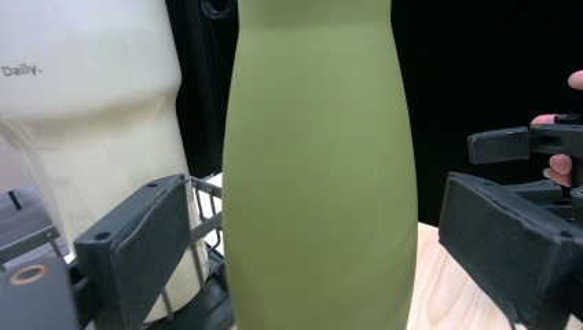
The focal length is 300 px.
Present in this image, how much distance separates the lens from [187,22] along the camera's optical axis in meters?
1.23

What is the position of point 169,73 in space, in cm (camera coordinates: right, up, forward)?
(-6.3, 4.8, 15.5)

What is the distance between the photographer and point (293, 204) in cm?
7.4

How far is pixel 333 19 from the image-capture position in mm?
63

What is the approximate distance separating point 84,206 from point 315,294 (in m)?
0.14

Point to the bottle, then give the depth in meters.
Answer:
(319, 171), 0.071 meters

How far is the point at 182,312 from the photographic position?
230mm

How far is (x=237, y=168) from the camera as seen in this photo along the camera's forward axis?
0.08m

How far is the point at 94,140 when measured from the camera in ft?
0.46

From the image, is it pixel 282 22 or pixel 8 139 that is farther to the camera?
pixel 8 139

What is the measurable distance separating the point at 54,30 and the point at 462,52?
719 millimetres

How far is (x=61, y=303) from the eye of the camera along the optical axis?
5.0cm

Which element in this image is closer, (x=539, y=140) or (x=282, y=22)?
(x=282, y=22)

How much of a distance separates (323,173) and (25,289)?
61 mm

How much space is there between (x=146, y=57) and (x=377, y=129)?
118 millimetres

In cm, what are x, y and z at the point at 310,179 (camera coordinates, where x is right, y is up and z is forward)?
(0.4, -0.3, 7.2)

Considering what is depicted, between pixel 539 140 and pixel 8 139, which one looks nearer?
pixel 8 139

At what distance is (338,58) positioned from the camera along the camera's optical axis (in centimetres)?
6.5
